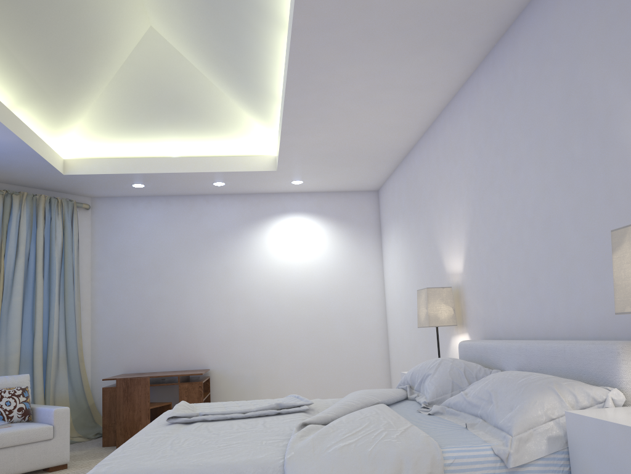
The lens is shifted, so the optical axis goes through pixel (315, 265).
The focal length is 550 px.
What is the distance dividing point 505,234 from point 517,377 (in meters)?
1.18

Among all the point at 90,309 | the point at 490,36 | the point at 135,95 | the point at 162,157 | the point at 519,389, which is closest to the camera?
the point at 519,389

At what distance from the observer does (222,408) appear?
9.08ft

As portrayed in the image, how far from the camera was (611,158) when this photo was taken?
7.12 ft

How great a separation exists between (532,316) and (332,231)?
11.5 ft

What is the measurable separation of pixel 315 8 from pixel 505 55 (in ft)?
3.64

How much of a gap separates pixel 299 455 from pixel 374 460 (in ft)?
0.79

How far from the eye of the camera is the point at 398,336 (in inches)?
220

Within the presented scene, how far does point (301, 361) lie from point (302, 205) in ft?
5.69

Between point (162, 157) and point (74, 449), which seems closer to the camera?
point (74, 449)

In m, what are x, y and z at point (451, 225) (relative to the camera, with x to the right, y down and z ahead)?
(0.99, -0.30, 3.97)

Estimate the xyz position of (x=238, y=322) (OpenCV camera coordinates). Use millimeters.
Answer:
(-838, 607, 5910)

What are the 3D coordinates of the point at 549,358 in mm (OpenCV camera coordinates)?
(1016, 398, 2364)

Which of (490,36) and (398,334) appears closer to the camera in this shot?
(490,36)

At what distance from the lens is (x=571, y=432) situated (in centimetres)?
179

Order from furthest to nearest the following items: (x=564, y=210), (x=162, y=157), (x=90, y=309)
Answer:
(x=90, y=309), (x=162, y=157), (x=564, y=210)

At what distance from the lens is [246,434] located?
214 cm

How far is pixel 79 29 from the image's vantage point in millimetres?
3890

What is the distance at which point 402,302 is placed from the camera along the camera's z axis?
5409mm

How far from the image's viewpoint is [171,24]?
4139 mm

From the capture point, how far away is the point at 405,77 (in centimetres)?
350

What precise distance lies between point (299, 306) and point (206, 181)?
167 cm

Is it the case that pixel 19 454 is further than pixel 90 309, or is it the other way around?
pixel 90 309
